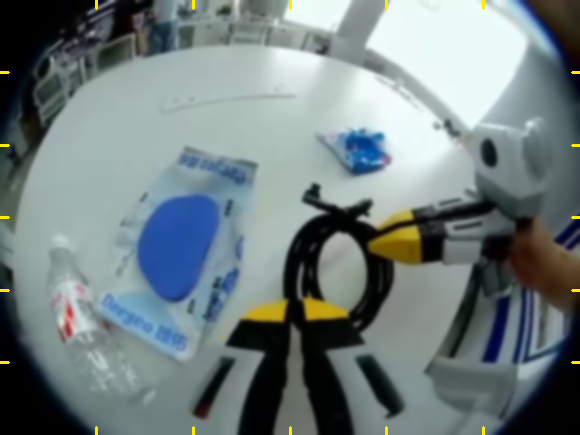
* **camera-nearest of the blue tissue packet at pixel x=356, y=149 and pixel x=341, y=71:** the blue tissue packet at pixel x=356, y=149
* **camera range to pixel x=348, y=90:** 541 mm
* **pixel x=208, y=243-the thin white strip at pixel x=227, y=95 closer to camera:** pixel x=208, y=243
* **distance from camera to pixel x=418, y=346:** 174 mm
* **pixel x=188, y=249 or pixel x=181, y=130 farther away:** pixel x=181, y=130
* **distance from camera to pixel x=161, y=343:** 99 mm
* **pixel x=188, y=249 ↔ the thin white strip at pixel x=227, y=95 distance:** 319 mm
